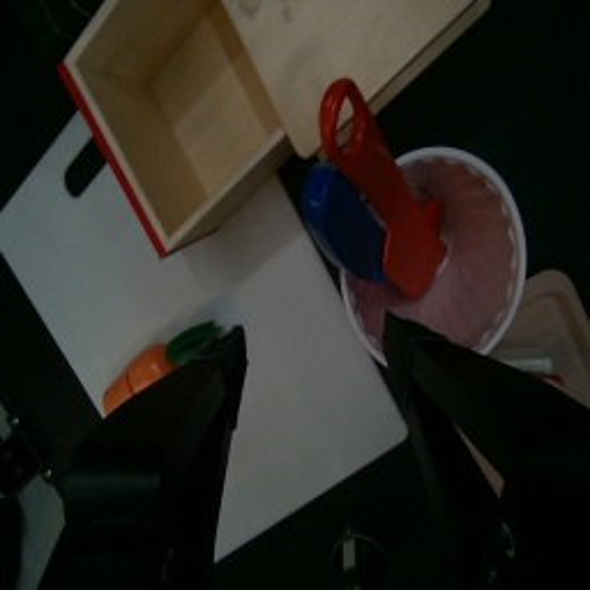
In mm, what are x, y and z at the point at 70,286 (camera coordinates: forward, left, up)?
(386, 241, 7)

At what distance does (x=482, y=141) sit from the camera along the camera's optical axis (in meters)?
0.305

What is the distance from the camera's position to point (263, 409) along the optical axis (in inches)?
14.30

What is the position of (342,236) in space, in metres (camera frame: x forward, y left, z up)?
(0.175, -0.023, 0.022)

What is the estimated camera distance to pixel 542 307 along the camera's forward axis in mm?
309

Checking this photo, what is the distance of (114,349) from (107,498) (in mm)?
353

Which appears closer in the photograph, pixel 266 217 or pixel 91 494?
pixel 91 494

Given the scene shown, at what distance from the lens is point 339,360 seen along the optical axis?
34.2 centimetres

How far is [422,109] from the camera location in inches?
12.20

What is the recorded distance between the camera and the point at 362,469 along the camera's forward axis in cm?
35.8

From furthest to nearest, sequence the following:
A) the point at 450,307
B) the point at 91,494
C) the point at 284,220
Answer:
the point at 284,220, the point at 450,307, the point at 91,494

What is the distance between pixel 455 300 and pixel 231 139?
209mm

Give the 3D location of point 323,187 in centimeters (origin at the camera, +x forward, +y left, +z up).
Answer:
(15.7, -1.3, 3.5)

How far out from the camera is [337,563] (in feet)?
1.203

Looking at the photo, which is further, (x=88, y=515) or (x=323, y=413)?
(x=323, y=413)

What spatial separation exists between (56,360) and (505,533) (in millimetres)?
453

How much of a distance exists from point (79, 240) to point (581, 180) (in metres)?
0.468

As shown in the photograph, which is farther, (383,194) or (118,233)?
(118,233)

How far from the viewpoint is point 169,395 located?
9.2 cm

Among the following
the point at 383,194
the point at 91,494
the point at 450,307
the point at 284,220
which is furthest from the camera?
the point at 284,220

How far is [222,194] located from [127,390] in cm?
19.8

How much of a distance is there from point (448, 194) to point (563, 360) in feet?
0.549

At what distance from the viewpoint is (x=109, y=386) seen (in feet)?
1.288
